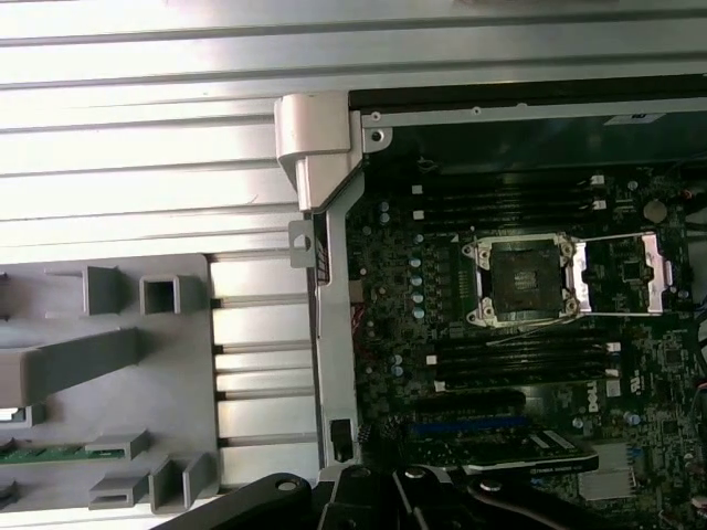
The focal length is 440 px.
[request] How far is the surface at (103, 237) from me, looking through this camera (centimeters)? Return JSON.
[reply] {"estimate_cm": 37.8}
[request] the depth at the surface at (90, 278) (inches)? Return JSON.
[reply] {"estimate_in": 13.1}
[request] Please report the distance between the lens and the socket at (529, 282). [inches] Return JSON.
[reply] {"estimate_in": 14.2}
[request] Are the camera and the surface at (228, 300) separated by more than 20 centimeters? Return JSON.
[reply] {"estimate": true}
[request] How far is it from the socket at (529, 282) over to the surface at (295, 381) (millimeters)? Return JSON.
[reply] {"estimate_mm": 214}
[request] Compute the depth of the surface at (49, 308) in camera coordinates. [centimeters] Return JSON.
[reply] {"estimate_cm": 36.9}
